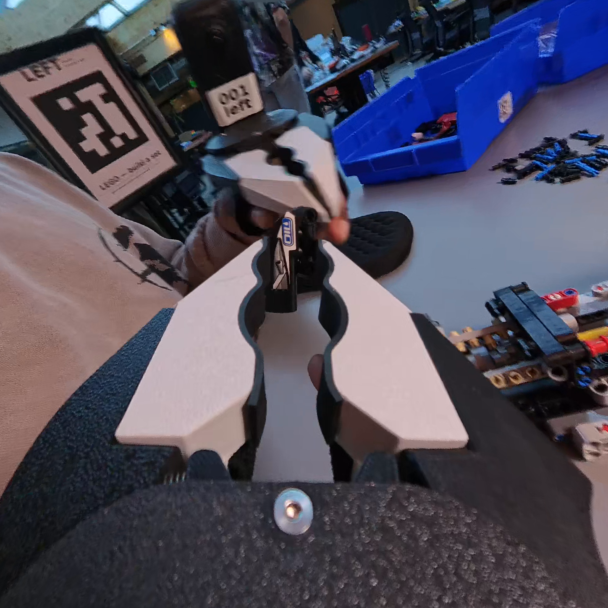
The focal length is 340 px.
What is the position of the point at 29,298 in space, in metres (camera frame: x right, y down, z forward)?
(-0.191, -0.005, 0.230)

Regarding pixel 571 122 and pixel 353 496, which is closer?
pixel 353 496

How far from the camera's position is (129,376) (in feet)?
0.25

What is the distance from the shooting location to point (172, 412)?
0.07 metres

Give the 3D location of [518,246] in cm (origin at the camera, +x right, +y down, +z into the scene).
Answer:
(18.1, -5.1, 28.9)

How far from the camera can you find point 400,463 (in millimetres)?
66

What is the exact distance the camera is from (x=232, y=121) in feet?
0.85

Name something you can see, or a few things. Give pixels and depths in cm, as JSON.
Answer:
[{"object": "small black lego assembly", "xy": [287, 264], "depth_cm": 14.4}, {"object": "grey table", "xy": [503, 264], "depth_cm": 28.2}]

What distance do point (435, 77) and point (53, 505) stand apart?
0.79 m

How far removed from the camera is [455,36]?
12.184 ft

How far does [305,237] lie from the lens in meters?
0.14

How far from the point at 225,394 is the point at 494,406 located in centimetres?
5.5

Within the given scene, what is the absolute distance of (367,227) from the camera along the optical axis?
1.305 feet

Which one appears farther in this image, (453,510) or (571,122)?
(571,122)

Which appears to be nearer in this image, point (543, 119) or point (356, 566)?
point (356, 566)

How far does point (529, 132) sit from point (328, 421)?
53.6 centimetres

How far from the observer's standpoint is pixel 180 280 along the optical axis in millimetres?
351

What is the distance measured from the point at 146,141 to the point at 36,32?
5838 mm
